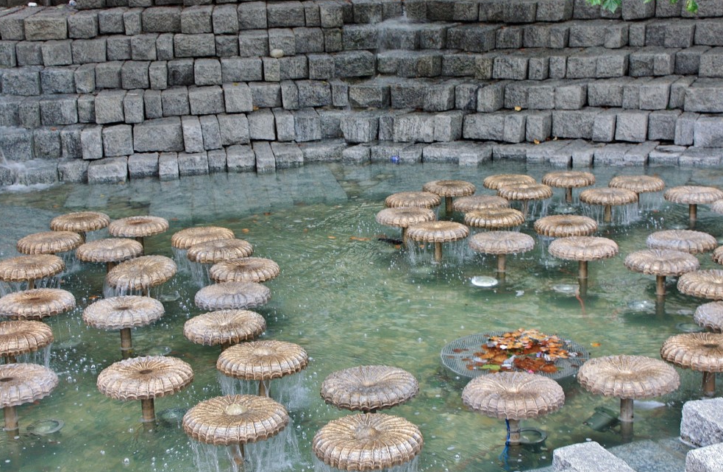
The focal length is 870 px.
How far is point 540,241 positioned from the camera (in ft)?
29.4

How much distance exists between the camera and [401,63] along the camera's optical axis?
13.5 metres

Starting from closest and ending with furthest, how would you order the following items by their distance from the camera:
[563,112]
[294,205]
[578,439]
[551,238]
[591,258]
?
[578,439] < [591,258] < [551,238] < [294,205] < [563,112]

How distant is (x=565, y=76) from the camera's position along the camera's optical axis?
12.9m

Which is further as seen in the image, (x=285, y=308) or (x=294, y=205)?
(x=294, y=205)

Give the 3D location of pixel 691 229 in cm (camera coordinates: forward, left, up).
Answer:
(917, -348, 7)

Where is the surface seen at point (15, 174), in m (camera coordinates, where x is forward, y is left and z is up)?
(11.68, 4.64, 0.82)

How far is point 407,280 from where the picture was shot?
26.7 ft

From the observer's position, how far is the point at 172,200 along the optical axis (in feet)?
35.8

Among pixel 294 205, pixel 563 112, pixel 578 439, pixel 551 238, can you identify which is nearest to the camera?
pixel 578 439

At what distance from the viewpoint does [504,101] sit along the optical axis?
1299cm

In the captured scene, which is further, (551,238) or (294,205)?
(294,205)

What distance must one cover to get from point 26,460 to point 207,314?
5.73 feet

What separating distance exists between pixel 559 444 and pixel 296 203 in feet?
19.4

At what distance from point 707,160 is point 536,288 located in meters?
4.73

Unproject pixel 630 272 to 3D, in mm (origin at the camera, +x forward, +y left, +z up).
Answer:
(8043, -2487, -340)

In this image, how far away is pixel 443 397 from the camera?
5.97m

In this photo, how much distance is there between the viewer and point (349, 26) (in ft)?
45.5

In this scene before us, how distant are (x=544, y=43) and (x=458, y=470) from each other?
9.53 meters

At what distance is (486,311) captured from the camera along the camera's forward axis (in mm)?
7367

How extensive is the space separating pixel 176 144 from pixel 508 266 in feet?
19.7

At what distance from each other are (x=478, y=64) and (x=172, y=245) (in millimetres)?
6425

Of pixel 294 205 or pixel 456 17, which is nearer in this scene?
pixel 294 205
